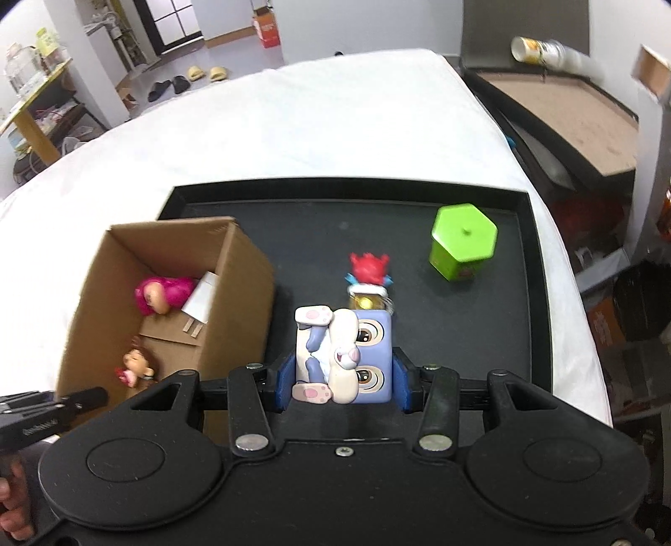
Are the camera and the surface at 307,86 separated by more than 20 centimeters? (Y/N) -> Y
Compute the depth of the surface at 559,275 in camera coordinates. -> roughly 26.5 centimeters
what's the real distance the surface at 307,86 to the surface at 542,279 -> roughly 49.8 centimeters
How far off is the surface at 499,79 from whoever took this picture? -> roughly 49.6 centimeters
